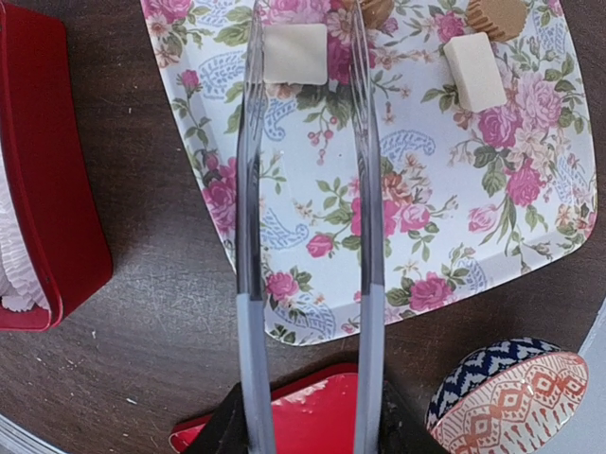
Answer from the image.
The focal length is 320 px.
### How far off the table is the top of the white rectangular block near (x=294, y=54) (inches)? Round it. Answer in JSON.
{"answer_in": 1}

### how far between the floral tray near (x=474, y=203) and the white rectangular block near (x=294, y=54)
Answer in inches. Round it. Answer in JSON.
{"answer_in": 5}

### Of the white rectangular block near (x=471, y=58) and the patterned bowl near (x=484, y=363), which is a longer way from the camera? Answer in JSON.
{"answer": "patterned bowl"}

